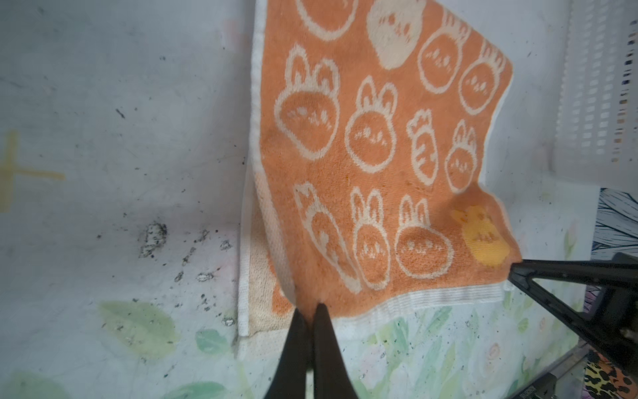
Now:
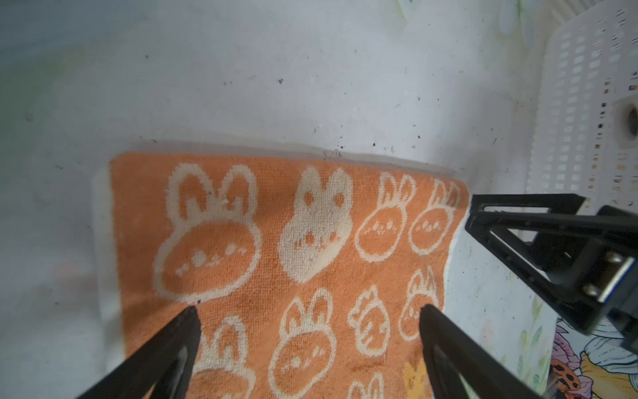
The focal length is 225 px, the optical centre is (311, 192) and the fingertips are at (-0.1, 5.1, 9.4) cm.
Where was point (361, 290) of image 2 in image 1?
[418, 107]
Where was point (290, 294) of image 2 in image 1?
[368, 68]
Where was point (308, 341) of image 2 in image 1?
[377, 119]
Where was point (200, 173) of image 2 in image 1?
out of view
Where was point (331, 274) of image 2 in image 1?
[397, 75]
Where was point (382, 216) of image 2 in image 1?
[443, 45]
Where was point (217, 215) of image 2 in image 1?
out of view
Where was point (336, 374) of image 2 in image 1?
[393, 173]
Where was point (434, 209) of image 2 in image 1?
[483, 64]
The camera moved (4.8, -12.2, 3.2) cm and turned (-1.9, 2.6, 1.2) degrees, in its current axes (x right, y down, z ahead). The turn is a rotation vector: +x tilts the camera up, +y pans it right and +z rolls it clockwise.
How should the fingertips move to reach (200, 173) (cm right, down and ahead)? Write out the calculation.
In image 1: out of view, so can't triangulate
Depth by eye: about 10.3 cm
Right of the camera = (x - centre x) * depth / focal length = (200 - 311) * 10.3 / 225 = -5.1 cm
Down from the camera = (y - centre y) * depth / focal length = (173 - 192) * 10.3 / 225 = -0.9 cm
Offset = (right, down, depth) - fingertips = (-5.1, -0.9, 10.3) - (-0.1, 5.1, 9.4) = (-5.0, -6.0, 0.9) cm
Would closing now pinch that exact spot? no
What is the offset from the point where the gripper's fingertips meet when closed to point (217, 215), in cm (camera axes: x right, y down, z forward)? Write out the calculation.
In image 1: out of view, so can't triangulate
Depth by eye: about 11.0 cm
Right of the camera = (x - centre x) * depth / focal length = (217 - 311) * 11.0 / 225 = -4.6 cm
Down from the camera = (y - centre y) * depth / focal length = (215 - 192) * 11.0 / 225 = 1.1 cm
Offset = (right, down, depth) - fingertips = (-4.6, 1.1, 11.0) - (-0.1, 5.1, 9.4) = (-4.5, -4.0, 1.6) cm
Would closing now pinch that exact spot? no
